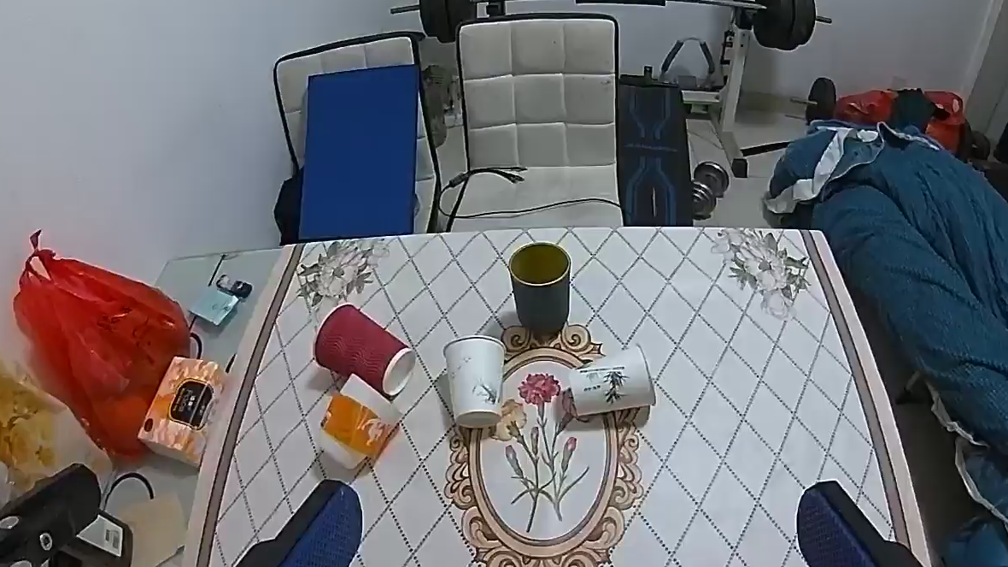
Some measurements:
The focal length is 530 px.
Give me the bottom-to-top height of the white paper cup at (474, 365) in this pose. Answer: ~2.7 inches.
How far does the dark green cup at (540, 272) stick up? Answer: ~4.2 inches.
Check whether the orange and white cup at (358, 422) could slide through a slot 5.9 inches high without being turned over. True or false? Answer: True.
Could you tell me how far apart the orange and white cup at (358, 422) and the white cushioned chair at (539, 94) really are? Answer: ~40.1 inches.
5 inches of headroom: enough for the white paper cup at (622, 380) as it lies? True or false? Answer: True.
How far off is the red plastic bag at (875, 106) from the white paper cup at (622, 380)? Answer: ~88.0 inches.
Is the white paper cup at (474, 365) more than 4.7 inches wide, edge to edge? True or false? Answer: False.
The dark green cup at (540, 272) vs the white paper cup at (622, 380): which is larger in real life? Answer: The dark green cup.
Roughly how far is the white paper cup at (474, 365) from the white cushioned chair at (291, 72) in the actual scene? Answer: ~43.1 inches.
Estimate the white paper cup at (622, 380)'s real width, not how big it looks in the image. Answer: ~2.3 inches.
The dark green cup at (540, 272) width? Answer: ~2.5 inches.
